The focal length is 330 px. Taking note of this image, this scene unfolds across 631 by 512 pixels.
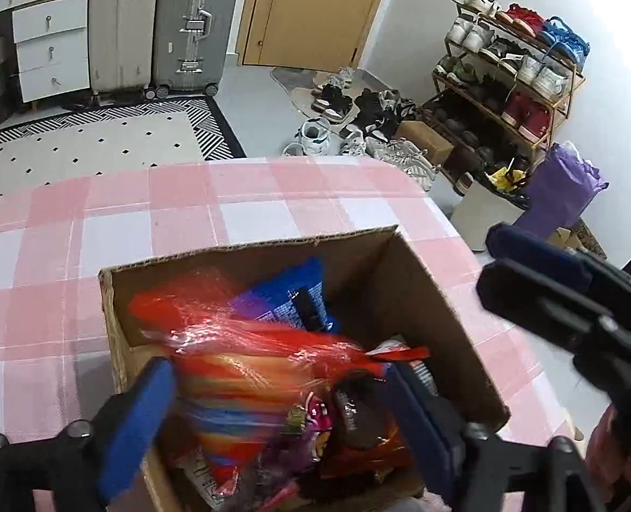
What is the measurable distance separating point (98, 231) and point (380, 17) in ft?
11.310

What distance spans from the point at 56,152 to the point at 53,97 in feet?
2.094

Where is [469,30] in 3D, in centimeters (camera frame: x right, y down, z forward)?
(99.9, -141.6, 155.8)

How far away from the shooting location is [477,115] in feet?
6.215

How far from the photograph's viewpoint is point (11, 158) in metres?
1.125

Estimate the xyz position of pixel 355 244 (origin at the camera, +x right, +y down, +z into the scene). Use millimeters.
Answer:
(35, -10, 285)

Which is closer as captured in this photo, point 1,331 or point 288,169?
point 1,331

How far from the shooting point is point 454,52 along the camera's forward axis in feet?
6.177

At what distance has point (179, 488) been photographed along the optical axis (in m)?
0.201

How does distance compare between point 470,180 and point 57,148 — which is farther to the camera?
point 470,180

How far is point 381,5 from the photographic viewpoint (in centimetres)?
255.3

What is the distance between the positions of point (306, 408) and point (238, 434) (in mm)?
46

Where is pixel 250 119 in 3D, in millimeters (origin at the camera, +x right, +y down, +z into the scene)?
(-380, -839, 1890)

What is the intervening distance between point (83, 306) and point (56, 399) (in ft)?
0.345

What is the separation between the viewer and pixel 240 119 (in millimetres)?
1854

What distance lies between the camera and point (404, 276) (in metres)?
0.297

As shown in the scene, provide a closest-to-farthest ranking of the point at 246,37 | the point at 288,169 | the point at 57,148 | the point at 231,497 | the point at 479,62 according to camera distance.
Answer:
1. the point at 231,497
2. the point at 288,169
3. the point at 57,148
4. the point at 479,62
5. the point at 246,37

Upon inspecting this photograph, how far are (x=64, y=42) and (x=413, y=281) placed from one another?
209.7 centimetres

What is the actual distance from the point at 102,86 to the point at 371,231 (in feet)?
6.800

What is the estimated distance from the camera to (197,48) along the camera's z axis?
166.0 centimetres

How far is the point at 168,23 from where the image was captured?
1438 mm

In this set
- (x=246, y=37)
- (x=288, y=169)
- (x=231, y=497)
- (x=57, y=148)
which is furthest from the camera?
(x=246, y=37)

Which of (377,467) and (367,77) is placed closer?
(377,467)
